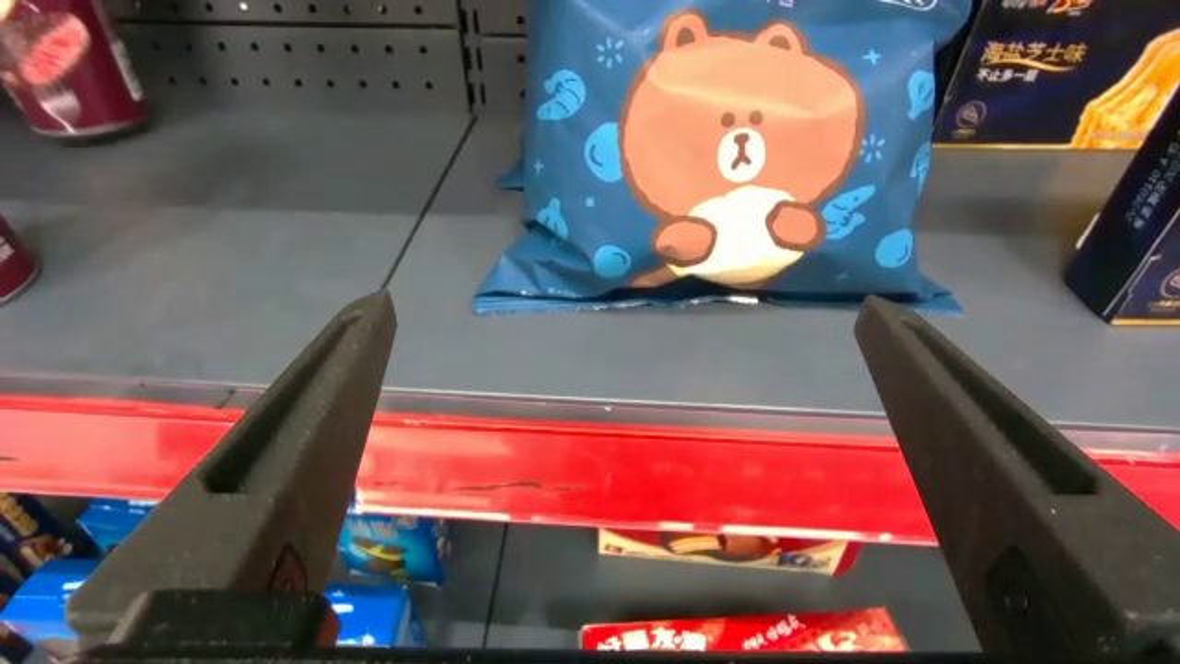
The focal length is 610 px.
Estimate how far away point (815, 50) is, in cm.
22.7
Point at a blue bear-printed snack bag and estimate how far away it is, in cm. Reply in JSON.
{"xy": [727, 157], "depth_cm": 24.2}
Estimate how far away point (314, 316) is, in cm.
26.7
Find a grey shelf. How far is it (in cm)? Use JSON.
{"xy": [240, 277], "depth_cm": 29.0}
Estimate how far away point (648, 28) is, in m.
0.226
